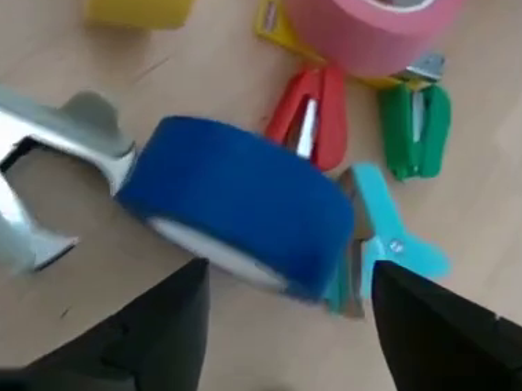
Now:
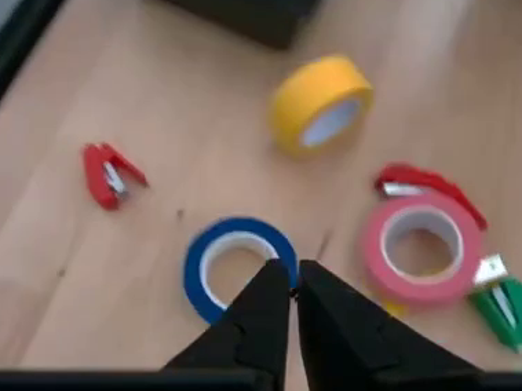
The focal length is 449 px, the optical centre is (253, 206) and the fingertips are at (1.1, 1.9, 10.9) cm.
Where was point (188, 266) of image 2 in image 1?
out of view
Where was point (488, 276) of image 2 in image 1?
[419, 70]
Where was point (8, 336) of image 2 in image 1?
out of view
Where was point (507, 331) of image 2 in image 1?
[407, 146]
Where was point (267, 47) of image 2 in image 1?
out of view
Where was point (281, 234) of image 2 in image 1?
out of view
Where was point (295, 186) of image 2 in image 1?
out of view
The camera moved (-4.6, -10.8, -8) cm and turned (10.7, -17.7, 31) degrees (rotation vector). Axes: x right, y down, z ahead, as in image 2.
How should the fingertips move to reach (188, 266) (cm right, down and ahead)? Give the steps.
Same point in image 1: out of view, so can't triangulate
Depth ≈ 25.0 cm
Right of the camera = (x − centre x) × depth ÷ focal length = (188 − 253) × 25.0 ÷ 449 = -3.6 cm
Down from the camera = (y − centre y) × depth ÷ focal length = (266 − 206) × 25.0 ÷ 449 = 3.3 cm
Offset = (right, down, depth) − fingertips = (-3.6, 3.3, 25.0) − (1.1, 1.9, 10.9) = (-4.7, 1.4, 14.1) cm
Between the fingers? no
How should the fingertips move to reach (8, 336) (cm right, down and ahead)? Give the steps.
Same point in image 1: out of view, so can't triangulate
Depth ≈ 24.6 cm
Right of the camera ≈ -13.6 cm
Down from the camera ≈ 7.2 cm
Offset = (right, down, depth) − fingertips = (-13.6, 7.2, 24.6) − (1.1, 1.9, 10.9) = (-14.7, 5.3, 13.7) cm
Between the fingers? no
